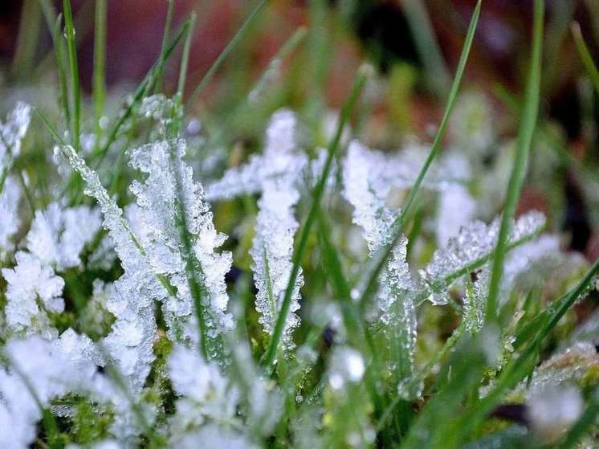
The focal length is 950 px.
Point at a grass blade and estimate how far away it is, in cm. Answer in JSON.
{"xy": [314, 213], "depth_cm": 14.0}
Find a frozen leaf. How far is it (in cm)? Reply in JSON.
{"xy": [378, 237], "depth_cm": 15.8}
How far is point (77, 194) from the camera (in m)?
0.178
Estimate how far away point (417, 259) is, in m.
0.209
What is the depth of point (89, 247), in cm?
17.7
